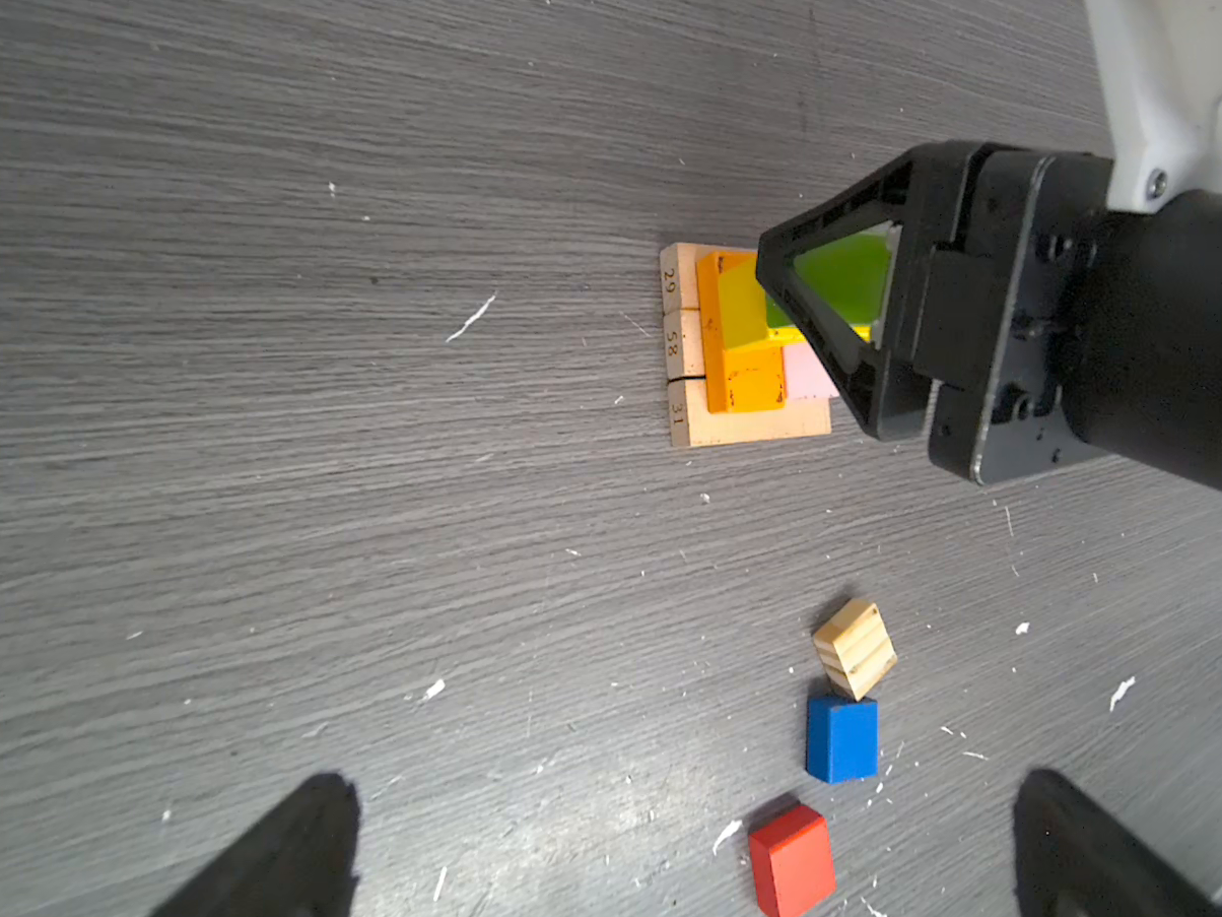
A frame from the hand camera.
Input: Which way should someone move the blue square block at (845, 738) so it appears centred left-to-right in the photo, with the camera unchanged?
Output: left
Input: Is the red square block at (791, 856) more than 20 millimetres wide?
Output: yep
